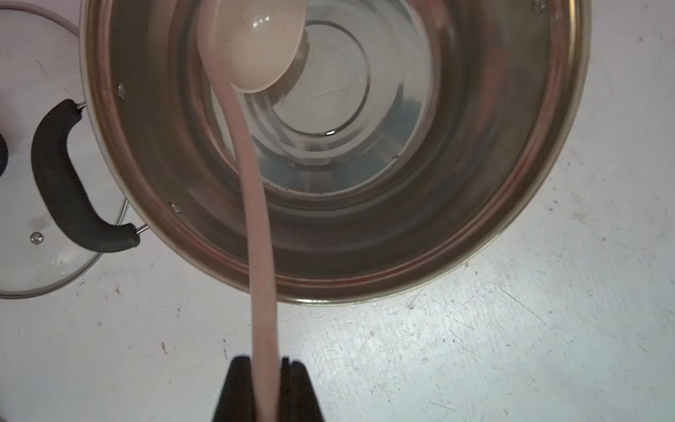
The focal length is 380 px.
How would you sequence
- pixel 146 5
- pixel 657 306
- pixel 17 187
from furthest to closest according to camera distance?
pixel 657 306 → pixel 17 187 → pixel 146 5

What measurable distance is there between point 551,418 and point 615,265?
12.8cm

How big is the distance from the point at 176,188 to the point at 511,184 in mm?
191

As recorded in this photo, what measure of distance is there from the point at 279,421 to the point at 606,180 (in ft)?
1.127

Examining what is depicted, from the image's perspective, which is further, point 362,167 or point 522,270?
point 522,270

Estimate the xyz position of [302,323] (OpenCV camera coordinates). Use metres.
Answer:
(-0.033, 0.090, 0.341)

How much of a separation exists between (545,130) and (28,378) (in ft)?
1.495

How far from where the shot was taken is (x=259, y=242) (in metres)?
0.113

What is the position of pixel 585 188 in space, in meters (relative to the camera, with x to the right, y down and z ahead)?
(0.190, -0.019, 0.338)

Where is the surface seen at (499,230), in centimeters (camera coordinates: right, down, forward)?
(7.9, 0.8, 21.3)

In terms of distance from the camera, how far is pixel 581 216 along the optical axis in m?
0.342

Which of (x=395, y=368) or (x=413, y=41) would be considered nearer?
(x=413, y=41)

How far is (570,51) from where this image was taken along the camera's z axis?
0.686 feet

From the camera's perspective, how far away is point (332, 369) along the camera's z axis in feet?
1.144

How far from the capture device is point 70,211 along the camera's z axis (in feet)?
0.607

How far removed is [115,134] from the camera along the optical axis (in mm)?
195

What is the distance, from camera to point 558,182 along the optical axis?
0.337m

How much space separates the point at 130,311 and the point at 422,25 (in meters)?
0.340

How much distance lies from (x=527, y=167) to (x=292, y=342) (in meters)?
0.226

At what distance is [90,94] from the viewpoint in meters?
0.183

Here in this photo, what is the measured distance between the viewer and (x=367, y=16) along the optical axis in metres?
0.303

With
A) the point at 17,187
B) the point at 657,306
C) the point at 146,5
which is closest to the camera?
the point at 146,5
